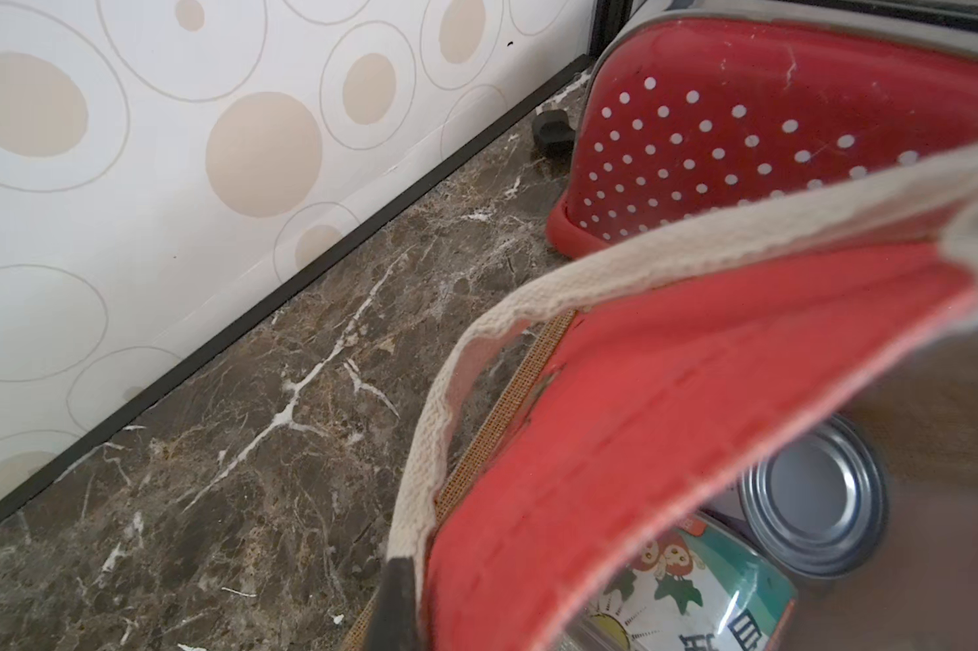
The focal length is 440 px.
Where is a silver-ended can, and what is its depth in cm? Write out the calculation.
Location: (815, 491)
Edge pixels: (759, 547), (880, 466)
Apparent size = √((880 − 759)² + (547 − 466)²) = 146 px
Actual size ≈ 6.9 cm
Depth = focal length × actual size / apparent size = 440 × 6.9 / 146 = 20.8 cm
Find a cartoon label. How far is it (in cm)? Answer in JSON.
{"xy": [692, 609], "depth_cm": 20.9}
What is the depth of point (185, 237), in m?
0.379
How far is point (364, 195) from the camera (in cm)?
47.4
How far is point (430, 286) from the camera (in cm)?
41.3
